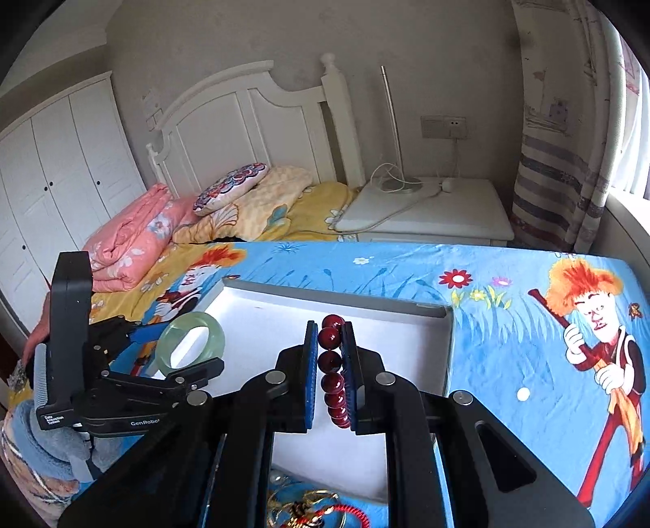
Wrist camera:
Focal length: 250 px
- nearer item, the spot at 147,95 vs the spot at 413,279: spot at 413,279
- nearer item, the spot at 508,140 vs the spot at 167,403: spot at 167,403
- nearer item, the spot at 265,285 vs the spot at 142,129: spot at 265,285
- the spot at 255,364 distance from lens (mm): 241
- the spot at 147,95–the spot at 413,279 distance (mm): 2035
- point-to-point distance the spot at 167,403–the spot at 142,129 (mm): 2150
